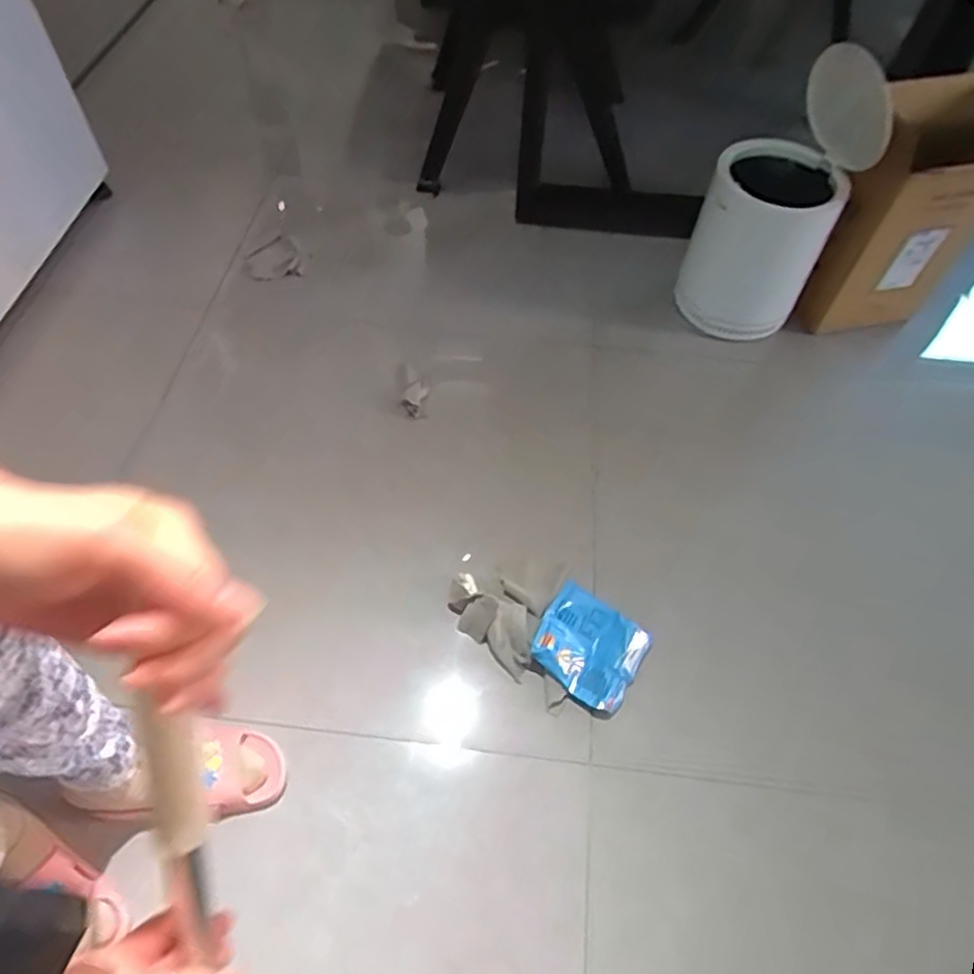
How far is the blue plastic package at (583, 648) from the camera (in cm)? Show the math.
Endpoints: (540, 618), (633, 680)
Actual size ≈ 16.3 cm
Size in the image = sqrt((633 - 540)^2 + (680 - 618)^2) = 112 px
Focal length ≈ 670 px
Depth = focal length * actual size / size in the image = 670 * 16.3 / 112 = 97.5 cm
